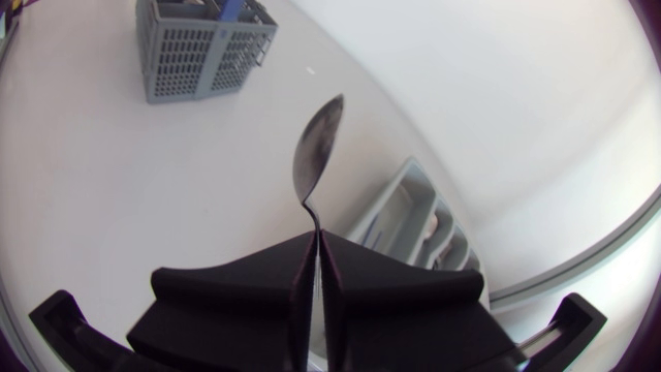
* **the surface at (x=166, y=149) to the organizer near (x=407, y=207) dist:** 390 millimeters
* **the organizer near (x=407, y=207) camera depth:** 410 millimeters
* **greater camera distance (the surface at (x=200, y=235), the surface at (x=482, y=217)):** the surface at (x=482, y=217)
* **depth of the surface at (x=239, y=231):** 223 millimeters
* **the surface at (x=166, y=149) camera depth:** 214 millimeters
